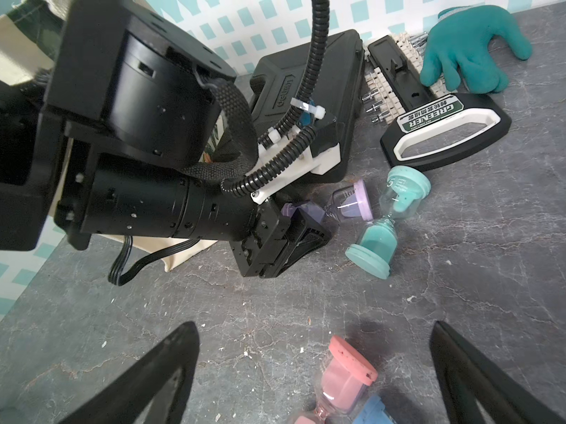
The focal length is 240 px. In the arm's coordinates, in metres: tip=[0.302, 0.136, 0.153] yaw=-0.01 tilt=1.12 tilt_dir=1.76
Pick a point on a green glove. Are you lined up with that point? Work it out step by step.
Green glove: pixel (461, 36)
Where the gripper would land, going straight down: (376, 364)
Gap right in the picture ≈ 0.168 m
Gap up in the picture ≈ 0.346 m
Picture right, in the arm's axes = (cos(yaw), sin(yaw)) = (cos(-0.01), sin(-0.01)) = (1.000, -0.010)
Picture up, in the arm's axes = (-sin(yaw), cos(yaw)) = (0.010, 1.000)
Move = gap right × picture right + gap up × picture up = 0.168 × (1.000, -0.010) + 0.346 × (0.010, 1.000) = (0.171, 0.344) m
Goal = tip + move = (0.302, 0.136) + (0.171, 0.344) = (0.473, 0.480) m
Length of the move = √(0.171² + 0.344²) = 0.384 m
Lined up (within 0.02 m)? 0.384 ≥ 0.02, so no
